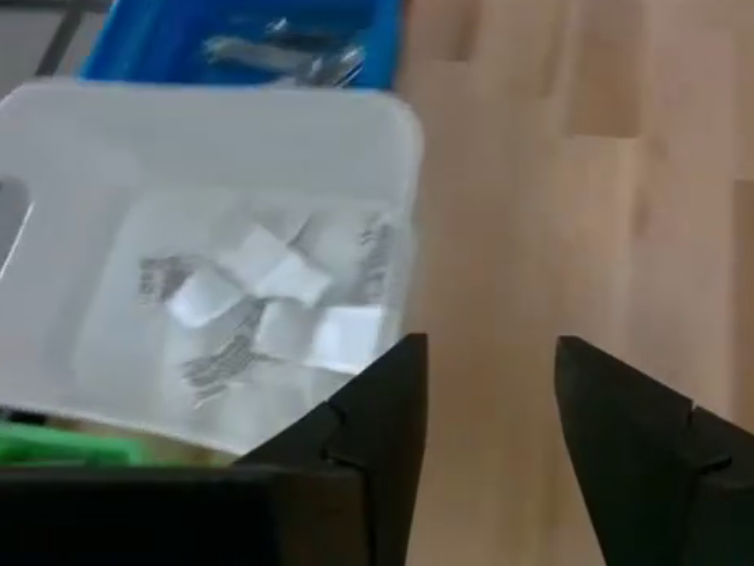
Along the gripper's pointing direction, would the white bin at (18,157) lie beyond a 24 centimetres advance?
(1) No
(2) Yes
1
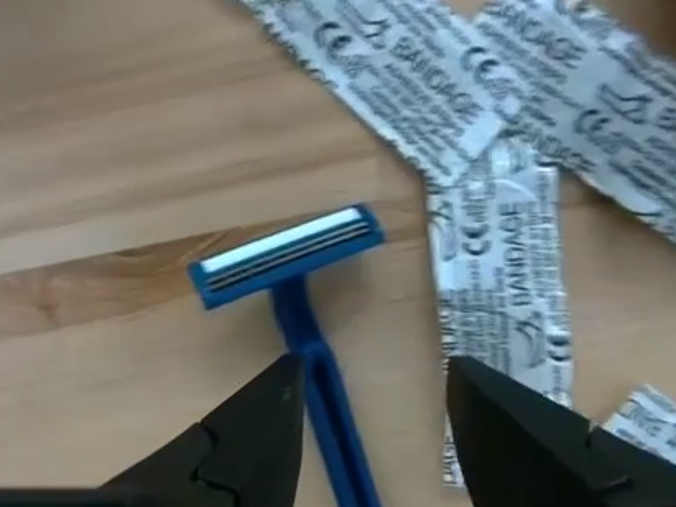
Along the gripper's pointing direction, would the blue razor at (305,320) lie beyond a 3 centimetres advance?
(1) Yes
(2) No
2
